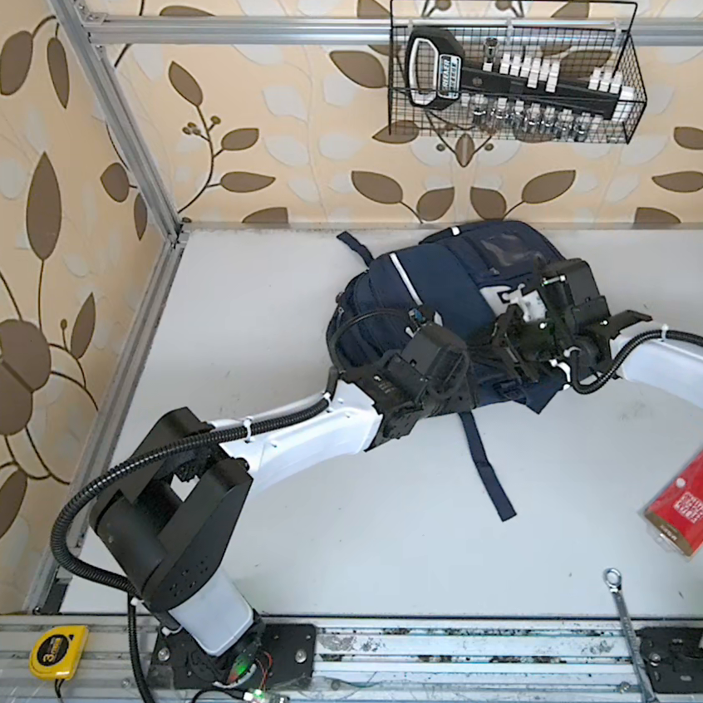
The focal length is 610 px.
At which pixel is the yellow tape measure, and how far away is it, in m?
(56, 655), 0.739 m
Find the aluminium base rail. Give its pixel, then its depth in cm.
(377, 681), 74.0 cm
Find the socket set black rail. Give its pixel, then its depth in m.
(435, 75), 0.881 m
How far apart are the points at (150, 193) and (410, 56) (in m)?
0.625
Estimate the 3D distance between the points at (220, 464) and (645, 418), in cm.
70.9
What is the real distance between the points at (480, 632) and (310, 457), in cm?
40.5
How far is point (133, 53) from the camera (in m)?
0.992
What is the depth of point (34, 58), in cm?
85.6
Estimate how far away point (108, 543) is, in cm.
47.1
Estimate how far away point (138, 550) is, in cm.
45.7
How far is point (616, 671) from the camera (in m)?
0.752
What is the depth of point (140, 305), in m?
1.180
